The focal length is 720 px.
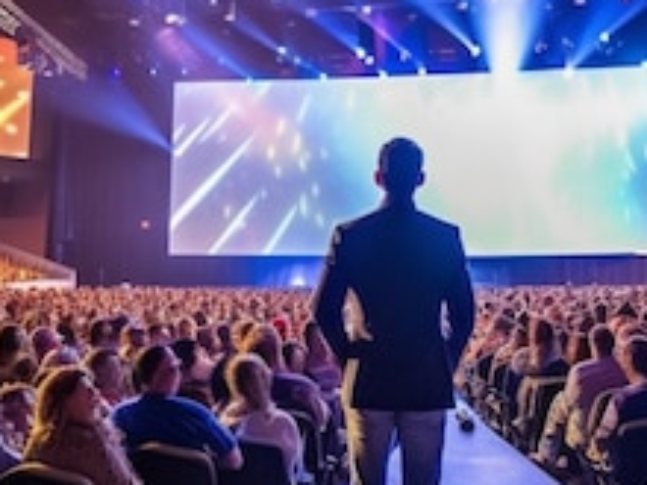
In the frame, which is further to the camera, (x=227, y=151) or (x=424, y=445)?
(x=227, y=151)

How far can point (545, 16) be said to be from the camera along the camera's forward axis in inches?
650

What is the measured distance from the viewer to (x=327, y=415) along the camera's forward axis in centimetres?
507

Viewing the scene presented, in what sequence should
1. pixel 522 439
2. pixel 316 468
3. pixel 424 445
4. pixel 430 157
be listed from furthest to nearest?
pixel 430 157, pixel 522 439, pixel 316 468, pixel 424 445

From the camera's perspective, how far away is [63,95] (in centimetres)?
2274

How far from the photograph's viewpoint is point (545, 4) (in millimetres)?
15680

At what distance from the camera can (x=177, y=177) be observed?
19286 millimetres

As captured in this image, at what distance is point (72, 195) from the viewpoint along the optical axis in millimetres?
23503

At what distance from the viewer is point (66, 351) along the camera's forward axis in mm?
5106

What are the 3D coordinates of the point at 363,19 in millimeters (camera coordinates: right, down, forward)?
(982, -5146, 16614)

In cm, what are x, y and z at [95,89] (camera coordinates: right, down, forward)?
(-689, -470, 2275)

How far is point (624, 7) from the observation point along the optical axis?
53.4 feet

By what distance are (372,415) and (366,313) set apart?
344 mm

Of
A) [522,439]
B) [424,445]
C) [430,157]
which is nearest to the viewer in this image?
[424,445]

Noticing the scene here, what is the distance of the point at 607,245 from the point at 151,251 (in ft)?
44.2

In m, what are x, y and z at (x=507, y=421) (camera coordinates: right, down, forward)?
(1.74, 1.68, 6.61)

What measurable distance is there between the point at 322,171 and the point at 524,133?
16.3ft

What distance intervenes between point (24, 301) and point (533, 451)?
402 inches

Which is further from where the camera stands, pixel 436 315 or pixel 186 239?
pixel 186 239

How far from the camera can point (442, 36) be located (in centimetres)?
1772

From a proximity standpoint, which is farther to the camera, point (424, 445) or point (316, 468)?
point (316, 468)

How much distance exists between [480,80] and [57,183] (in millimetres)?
13626

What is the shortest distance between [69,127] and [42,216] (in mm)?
3259
